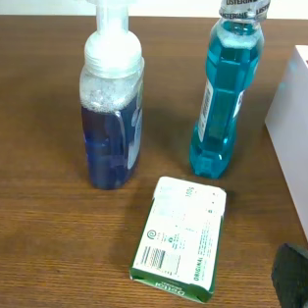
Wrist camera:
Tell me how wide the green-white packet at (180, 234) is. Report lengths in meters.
0.053
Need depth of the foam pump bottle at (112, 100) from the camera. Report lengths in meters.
0.229
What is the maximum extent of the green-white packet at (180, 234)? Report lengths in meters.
0.088
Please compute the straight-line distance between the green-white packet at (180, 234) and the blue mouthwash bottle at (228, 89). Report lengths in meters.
0.114
